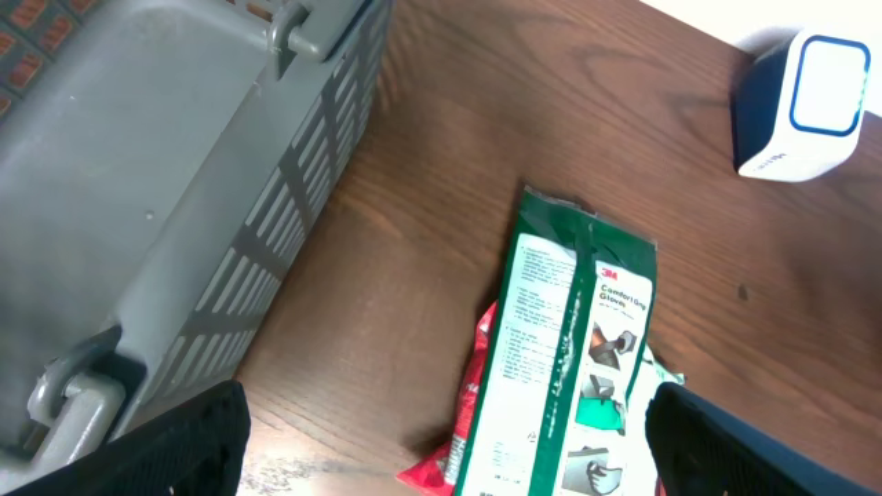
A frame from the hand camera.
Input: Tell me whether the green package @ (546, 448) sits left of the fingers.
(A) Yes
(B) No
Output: B
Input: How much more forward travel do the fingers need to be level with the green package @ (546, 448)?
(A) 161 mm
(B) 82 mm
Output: A
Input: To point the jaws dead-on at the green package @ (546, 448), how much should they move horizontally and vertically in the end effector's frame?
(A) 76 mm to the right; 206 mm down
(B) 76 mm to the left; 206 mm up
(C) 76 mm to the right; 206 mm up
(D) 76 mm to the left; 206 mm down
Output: A
